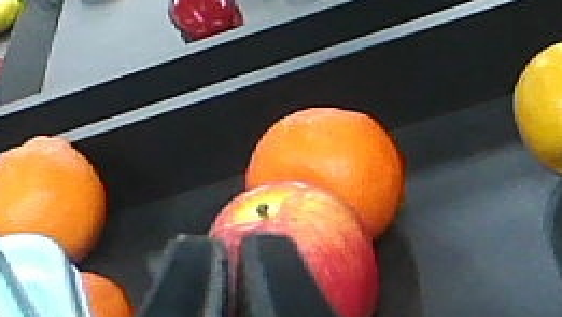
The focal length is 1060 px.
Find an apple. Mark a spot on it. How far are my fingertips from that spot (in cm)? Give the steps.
Where the fingertips would meet: pixel (225, 313), depth: about 12.0 cm
Apple: pixel (302, 212), depth: about 57.1 cm
Forward = object depth - fingertip depth = 57.1 - 12.0 = 45.1 cm
Right of the fingertips: about 4.2 cm
Down from the fingertips: about 5.8 cm
Distance = sqrt(forward^2 + right^2 + down^2) = sqrt(45.1^2 + 4.2^2 + 5.8^2) = 45.7 cm
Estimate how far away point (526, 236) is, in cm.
62.0
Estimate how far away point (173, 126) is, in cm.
81.8
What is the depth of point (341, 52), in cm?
78.9
